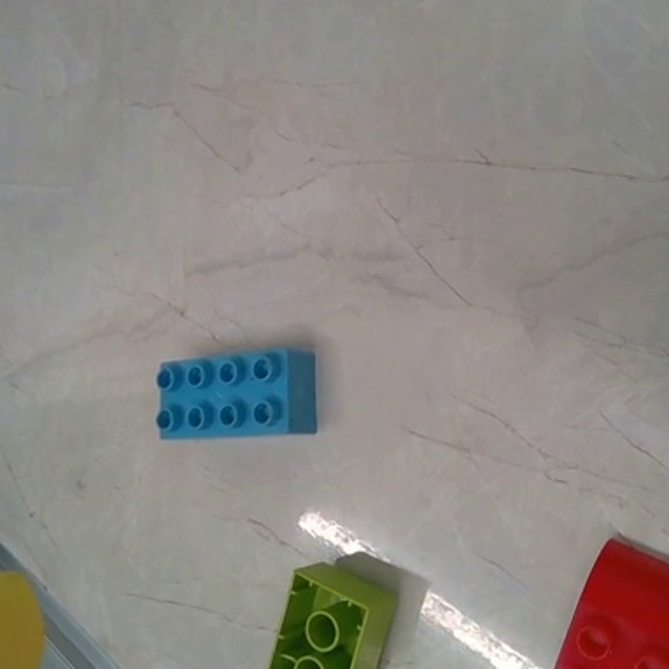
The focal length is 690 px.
<question>the blue lego how wide</question>
<answer>Probably around 1.2 inches.</answer>
<question>Tell me how far into the scene the blue lego sits, measured from the camera.</question>
<answer>Looks like 10.3 inches.</answer>
